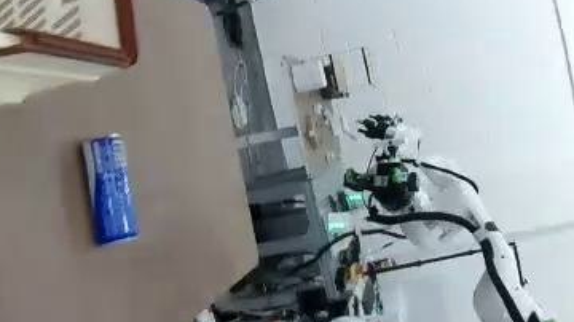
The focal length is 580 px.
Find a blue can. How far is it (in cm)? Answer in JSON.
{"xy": [114, 214], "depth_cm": 66.7}
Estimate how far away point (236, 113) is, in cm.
401.1
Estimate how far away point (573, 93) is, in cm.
436.8
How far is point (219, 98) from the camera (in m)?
1.223
